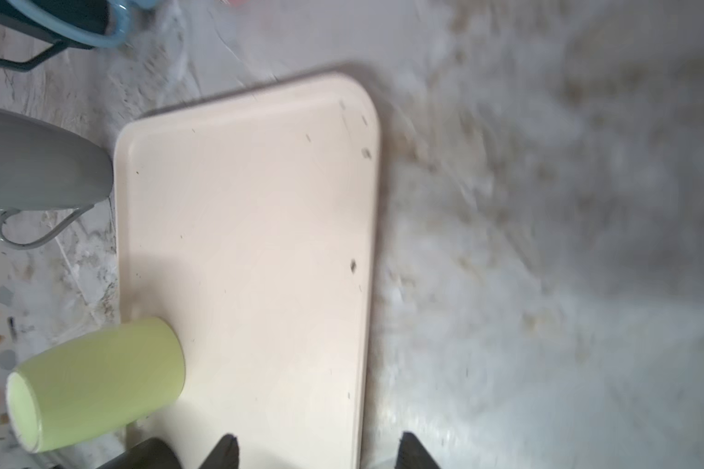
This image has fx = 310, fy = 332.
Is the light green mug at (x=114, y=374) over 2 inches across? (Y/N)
Y.
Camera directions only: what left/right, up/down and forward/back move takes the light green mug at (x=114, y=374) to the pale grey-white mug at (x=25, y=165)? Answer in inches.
3.5 inches to the left; 6.2 inches up; 0.8 inches forward.
